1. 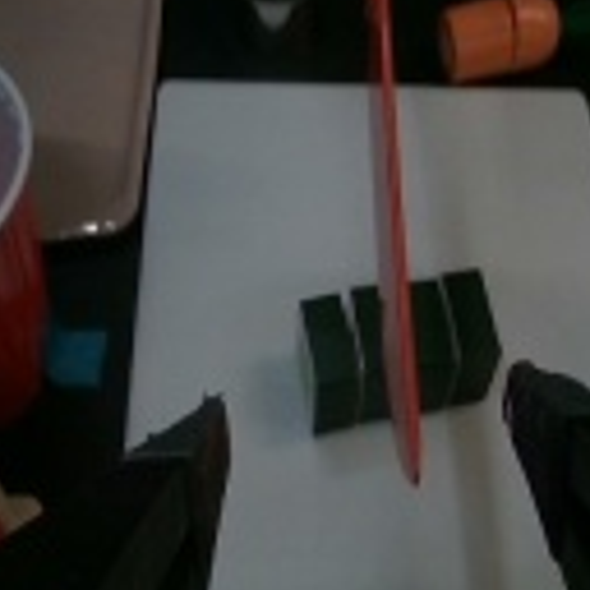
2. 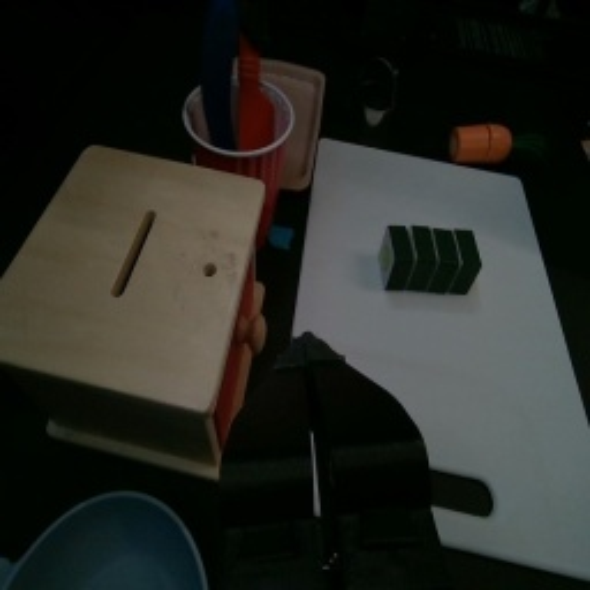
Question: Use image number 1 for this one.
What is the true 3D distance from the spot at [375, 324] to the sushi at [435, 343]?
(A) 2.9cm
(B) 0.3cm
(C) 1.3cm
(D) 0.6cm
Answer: (A) 2.9cm

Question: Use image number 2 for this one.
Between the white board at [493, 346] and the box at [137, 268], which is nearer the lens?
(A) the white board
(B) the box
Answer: (B) the box

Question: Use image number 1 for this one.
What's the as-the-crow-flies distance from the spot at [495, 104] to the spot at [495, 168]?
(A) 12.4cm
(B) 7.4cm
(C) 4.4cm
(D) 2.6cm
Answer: (C) 4.4cm

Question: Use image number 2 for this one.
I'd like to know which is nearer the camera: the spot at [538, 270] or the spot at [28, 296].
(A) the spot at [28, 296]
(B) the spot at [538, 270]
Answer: (A) the spot at [28, 296]

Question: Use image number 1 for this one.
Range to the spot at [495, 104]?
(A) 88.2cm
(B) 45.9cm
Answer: (B) 45.9cm

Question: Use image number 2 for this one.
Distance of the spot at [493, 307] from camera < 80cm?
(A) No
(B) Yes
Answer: (B) Yes

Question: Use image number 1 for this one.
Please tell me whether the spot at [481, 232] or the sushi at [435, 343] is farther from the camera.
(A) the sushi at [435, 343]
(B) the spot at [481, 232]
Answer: (B) the spot at [481, 232]

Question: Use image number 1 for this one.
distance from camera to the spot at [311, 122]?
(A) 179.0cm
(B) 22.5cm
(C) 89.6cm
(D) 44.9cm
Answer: (D) 44.9cm

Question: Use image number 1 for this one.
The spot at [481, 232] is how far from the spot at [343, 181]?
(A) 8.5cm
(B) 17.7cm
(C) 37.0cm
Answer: (A) 8.5cm

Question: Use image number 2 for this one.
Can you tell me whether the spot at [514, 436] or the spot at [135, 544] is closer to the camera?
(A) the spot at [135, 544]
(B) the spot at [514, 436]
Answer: (A) the spot at [135, 544]

